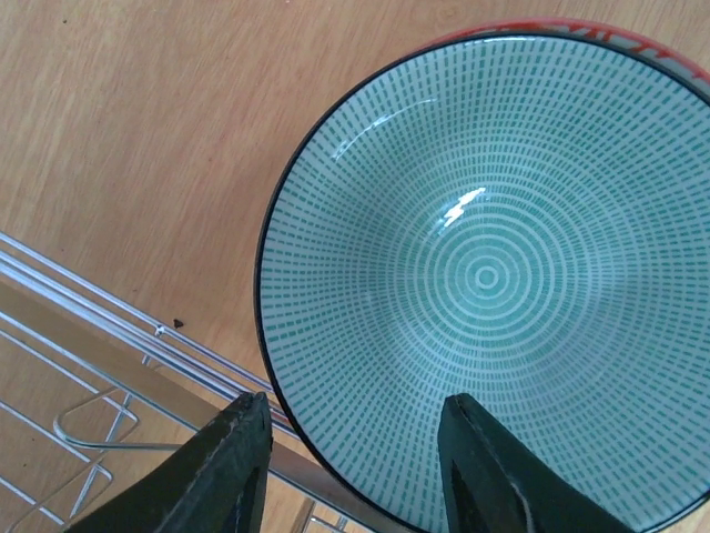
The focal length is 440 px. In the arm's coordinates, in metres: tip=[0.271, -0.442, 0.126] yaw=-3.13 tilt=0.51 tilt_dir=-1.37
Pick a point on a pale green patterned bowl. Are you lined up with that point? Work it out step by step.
Pale green patterned bowl: at (486, 230)
Where the gripper would land: (360, 399)
Error right in the image ≈ 0.037 m
Error up in the image ≈ 0.047 m
Image right, in the arm's axes = (cos(yaw), sin(yaw)) = (cos(-3.13), sin(-3.13)) = (-1.000, -0.012)
Image up, in the arm's axes = (-sin(yaw), cos(yaw)) = (0.012, -1.000)
Move = error right × image right + error up × image up = 0.037 × (-1.000, -0.012) + 0.047 × (0.012, -1.000) = (-0.036, -0.047) m
Goal = tip + move = (0.271, -0.442) + (-0.036, -0.047) = (0.235, -0.489) m
Distance to move = √((-0.036)² + (-0.047)²) = 0.059 m
Lined up (within 0.02 m)? 0.059 ≥ 0.02, so no
